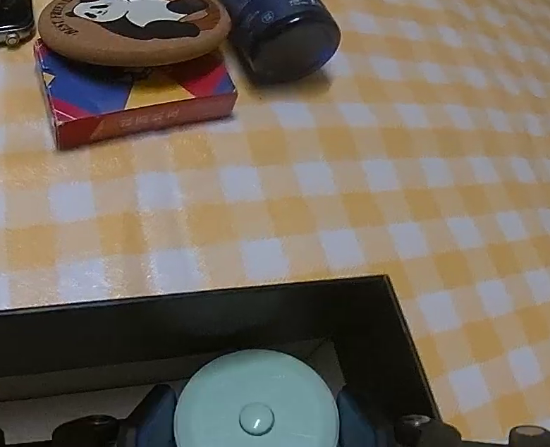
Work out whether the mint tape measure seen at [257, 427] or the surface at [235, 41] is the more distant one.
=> the surface at [235, 41]
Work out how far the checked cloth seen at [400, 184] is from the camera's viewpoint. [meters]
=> about 0.274 m
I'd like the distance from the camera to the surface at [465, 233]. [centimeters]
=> about 27.1 cm
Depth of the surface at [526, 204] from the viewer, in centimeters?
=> about 30.2 cm
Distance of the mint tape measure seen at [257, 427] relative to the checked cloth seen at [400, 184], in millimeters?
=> about 180 mm
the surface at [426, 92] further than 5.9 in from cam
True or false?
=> true
